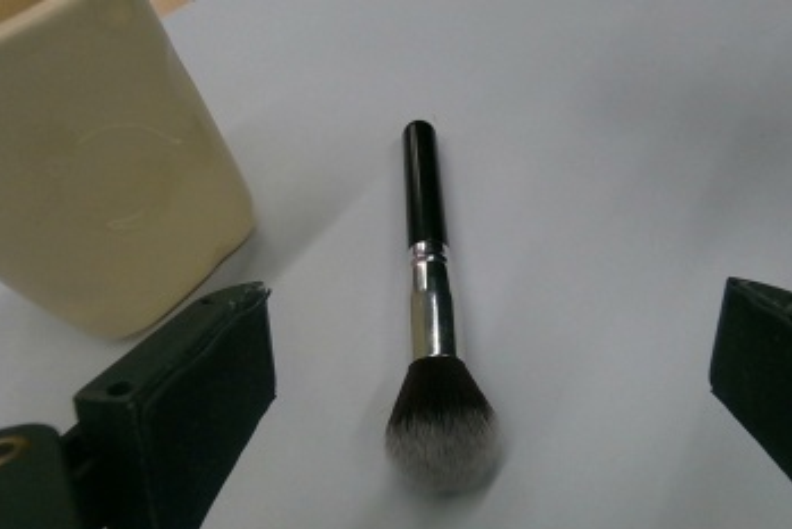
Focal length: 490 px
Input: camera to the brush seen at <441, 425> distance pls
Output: roughly 142 millimeters
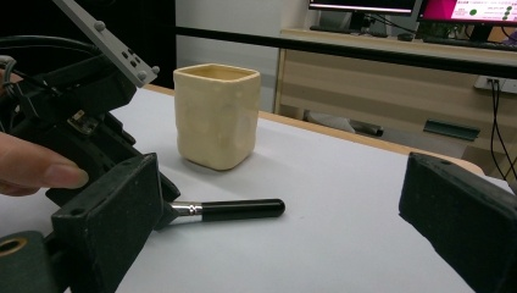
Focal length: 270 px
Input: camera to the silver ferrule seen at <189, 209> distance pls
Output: roughly 232 millimeters
